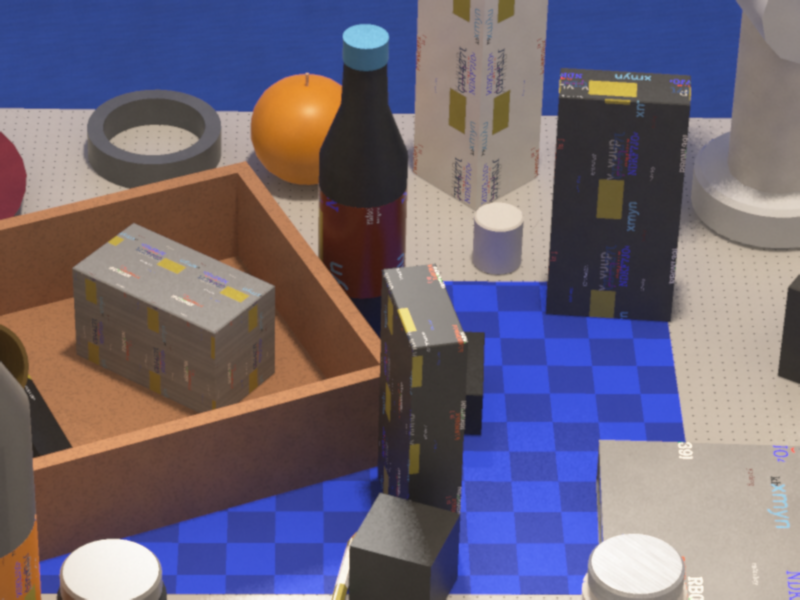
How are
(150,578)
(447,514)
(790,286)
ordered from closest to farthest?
(150,578), (447,514), (790,286)

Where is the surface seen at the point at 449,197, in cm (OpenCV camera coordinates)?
(3.6, -7.5, 235.2)

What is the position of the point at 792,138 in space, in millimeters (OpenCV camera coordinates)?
(279, -115, 2276)

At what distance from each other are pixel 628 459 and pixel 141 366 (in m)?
0.337

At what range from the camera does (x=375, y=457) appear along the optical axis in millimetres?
2097

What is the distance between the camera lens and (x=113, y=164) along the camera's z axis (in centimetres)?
234.5

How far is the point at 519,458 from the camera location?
2112 millimetres

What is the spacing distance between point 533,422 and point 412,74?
477 mm

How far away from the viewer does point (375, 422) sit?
6.820ft

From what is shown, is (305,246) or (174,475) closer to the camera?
(174,475)

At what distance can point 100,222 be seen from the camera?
2211 millimetres

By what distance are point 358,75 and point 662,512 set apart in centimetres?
34.9

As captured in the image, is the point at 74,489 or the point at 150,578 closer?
the point at 150,578

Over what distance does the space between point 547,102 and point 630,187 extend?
1.286 feet

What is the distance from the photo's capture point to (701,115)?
100.76 inches

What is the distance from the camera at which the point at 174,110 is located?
2.409m

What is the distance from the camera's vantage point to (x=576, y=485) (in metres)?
2.091
